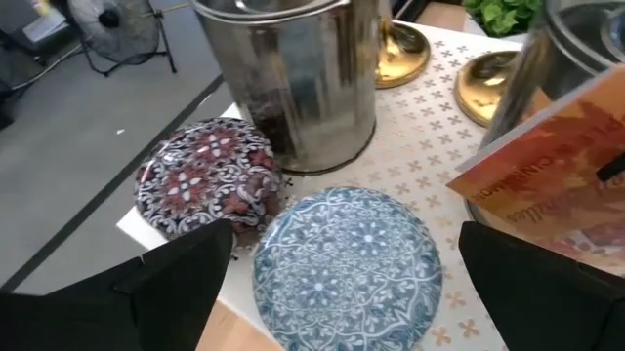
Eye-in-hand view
Query: To push the silvery cylindrical cup at (x=292, y=79) toward the orange label at (x=565, y=185), should I put my hand on the right or left side of the silvery cylindrical cup at (x=292, y=79), as seen from the camera?
A) right B) left
Result: B
Query: Which wording, farther from or closer to, turns 'the orange label at (x=565, y=185) is ___ the lens than the silvery cylindrical cup at (x=292, y=79)' into a correct statement?
A) closer to B) farther from
Result: A
Query: If the camera image were flipped horizontally, on which side of the orange label at (x=565, y=185) would the silvery cylindrical cup at (x=292, y=79) appear, right or left?
A) right B) left
Result: A
